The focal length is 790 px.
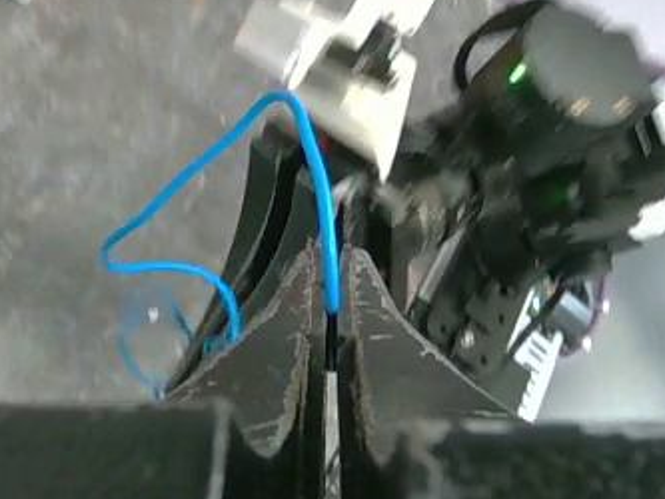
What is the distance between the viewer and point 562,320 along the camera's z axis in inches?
25.72

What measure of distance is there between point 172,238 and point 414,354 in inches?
17.75

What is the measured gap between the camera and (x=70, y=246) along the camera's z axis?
49.8 centimetres

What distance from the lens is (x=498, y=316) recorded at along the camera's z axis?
610 mm

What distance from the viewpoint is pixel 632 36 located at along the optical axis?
326 millimetres

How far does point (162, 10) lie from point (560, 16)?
0.361 meters

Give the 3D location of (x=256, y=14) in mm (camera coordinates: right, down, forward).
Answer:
(-29, -88, 287)

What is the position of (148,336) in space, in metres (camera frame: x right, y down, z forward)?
(-0.116, 0.054, 0.503)

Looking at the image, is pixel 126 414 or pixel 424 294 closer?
pixel 126 414

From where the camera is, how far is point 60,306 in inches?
19.07

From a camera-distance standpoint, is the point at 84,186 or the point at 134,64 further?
the point at 134,64

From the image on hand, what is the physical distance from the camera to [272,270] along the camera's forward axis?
337mm

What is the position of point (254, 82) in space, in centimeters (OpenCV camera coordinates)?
(-6.0, -13.0, 59.9)

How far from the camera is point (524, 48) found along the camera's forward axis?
0.301 metres

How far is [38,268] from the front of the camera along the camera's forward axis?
0.485 metres

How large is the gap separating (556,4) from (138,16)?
358mm

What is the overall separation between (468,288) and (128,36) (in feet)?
1.040

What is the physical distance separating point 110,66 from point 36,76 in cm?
5.2

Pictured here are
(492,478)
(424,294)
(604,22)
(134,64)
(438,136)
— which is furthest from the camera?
(424,294)

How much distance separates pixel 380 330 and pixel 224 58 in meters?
0.524

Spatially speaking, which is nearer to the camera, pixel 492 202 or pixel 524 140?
pixel 524 140

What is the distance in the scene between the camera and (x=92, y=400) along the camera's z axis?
0.476 meters

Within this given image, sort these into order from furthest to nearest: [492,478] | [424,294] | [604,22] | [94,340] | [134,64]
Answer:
[424,294] → [134,64] → [94,340] → [604,22] → [492,478]
